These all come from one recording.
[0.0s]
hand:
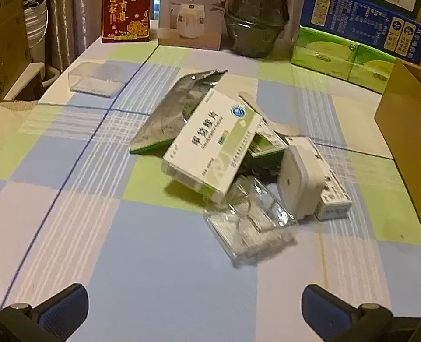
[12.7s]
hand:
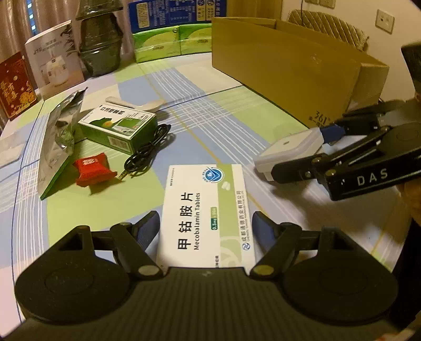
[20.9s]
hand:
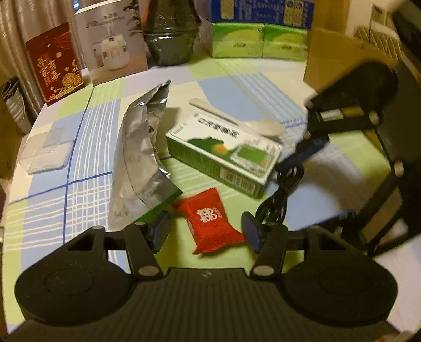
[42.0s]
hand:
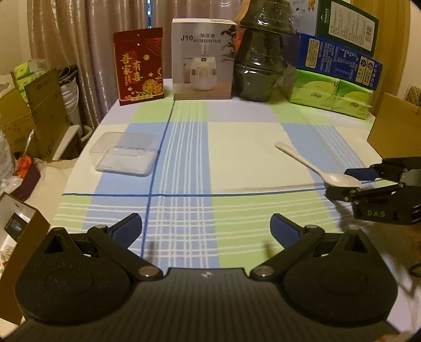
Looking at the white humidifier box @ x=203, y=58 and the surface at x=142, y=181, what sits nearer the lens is the surface at x=142, y=181.
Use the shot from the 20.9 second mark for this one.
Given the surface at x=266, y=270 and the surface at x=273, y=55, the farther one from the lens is the surface at x=273, y=55.
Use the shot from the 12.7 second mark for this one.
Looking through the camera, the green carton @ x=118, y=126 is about 215 mm away.
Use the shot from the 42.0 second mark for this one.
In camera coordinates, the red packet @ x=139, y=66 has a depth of 340 mm.
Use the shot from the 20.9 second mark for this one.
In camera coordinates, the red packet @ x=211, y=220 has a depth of 141 mm.
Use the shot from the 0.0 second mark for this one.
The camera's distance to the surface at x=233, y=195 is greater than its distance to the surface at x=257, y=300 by 56 mm.
